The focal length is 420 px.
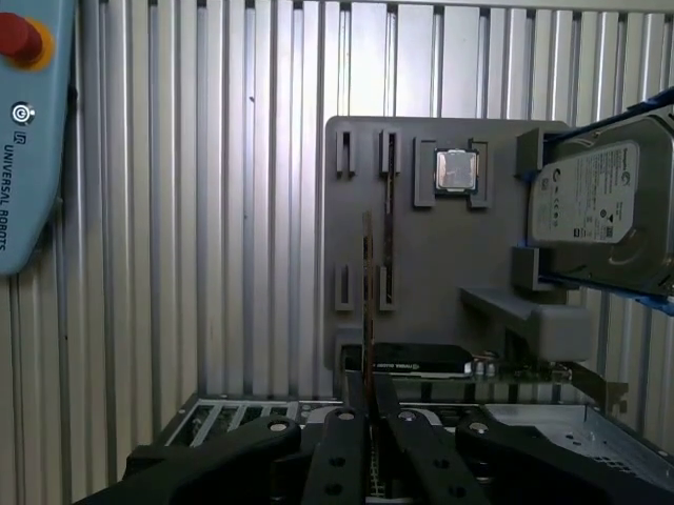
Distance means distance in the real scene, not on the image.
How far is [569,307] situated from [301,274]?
203mm

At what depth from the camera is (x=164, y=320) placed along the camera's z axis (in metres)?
0.352

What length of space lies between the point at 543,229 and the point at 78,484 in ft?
1.469

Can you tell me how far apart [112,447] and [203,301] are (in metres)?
0.153

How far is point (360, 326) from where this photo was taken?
1.163 ft

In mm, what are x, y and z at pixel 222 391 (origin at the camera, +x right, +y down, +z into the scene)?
(-99, 117, 358)

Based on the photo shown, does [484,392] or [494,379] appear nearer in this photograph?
[494,379]

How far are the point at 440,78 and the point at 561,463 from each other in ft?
1.069

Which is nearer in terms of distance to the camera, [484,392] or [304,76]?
[304,76]

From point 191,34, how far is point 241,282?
0.687ft

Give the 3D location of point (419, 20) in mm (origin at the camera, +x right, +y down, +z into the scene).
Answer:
(68, -197, 344)

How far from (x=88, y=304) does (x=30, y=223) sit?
80mm

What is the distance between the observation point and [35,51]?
0.957 feet

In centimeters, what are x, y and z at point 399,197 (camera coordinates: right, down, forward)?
(5.2, -5.0, 34.7)

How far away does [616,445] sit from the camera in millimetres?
318

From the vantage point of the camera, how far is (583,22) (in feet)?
1.141

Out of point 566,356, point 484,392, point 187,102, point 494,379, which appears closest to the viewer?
point 566,356

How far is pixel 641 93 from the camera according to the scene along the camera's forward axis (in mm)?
353

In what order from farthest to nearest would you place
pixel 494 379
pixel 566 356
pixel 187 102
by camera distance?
pixel 187 102 > pixel 494 379 > pixel 566 356

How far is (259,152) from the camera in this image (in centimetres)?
34.6

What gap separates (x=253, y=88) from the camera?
0.343 metres

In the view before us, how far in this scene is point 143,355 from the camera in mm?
354
